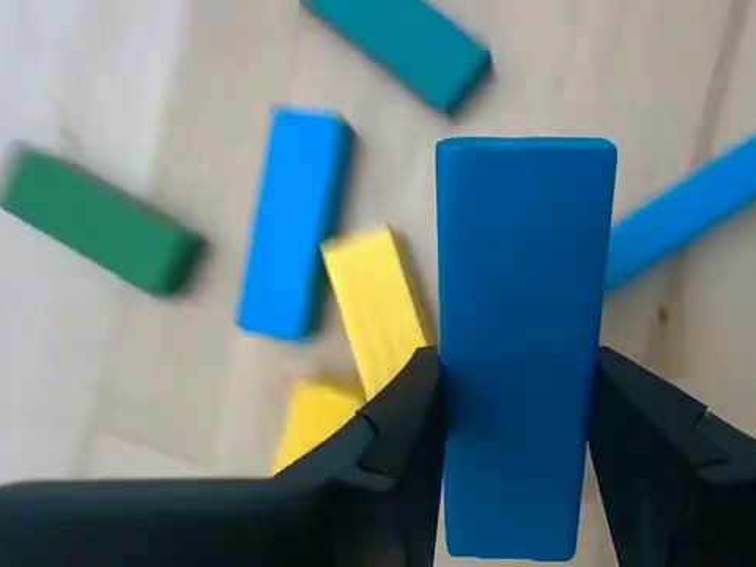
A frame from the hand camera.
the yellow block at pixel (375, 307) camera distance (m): 0.162
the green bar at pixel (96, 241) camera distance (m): 0.177
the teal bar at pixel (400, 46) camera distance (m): 0.161
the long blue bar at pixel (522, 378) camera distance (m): 0.094
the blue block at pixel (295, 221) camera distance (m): 0.166
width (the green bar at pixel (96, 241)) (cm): 2.7
